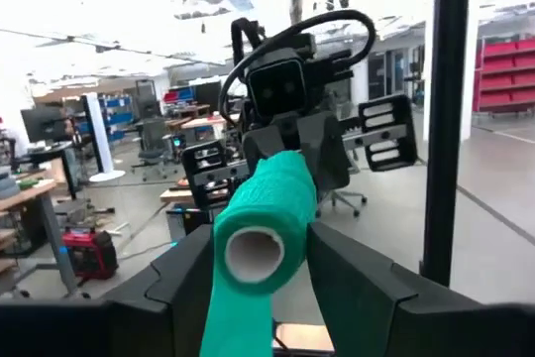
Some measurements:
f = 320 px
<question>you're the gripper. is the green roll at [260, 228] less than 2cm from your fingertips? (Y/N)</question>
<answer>Y</answer>
